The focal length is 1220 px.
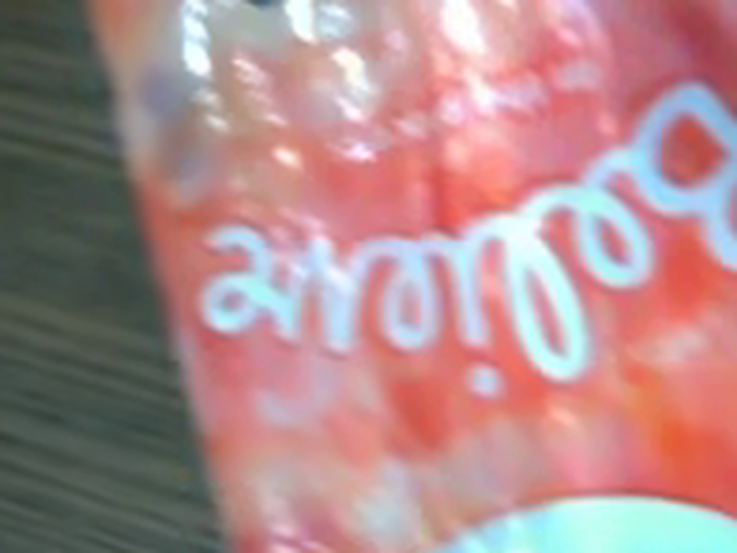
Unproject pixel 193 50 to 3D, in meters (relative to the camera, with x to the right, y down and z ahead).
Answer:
(-0.012, -0.015, 0.088)

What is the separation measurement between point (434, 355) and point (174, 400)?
4.8 cm

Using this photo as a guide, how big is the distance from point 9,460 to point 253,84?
63 millimetres

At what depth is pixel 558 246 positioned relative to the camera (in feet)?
0.259

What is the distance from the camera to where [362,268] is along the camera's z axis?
85 millimetres

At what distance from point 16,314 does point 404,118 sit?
6.3 cm

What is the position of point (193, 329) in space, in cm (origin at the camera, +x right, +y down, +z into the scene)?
(-1.3, 0.4, 9.2)

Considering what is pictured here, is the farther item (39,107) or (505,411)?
(39,107)

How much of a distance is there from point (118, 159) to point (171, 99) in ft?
0.117

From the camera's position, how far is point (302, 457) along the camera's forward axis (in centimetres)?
8.8

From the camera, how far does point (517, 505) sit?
8.2 centimetres

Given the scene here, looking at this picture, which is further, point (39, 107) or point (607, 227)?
point (39, 107)

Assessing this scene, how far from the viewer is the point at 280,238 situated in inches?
3.43

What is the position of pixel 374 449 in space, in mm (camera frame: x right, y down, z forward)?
(0, 12, 86)

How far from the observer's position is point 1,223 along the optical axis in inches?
5.06

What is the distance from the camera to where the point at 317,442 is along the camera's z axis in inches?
3.44

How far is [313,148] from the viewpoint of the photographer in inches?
3.36

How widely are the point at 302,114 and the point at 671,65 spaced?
0.025 metres

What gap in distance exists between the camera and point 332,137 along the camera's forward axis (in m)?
0.085
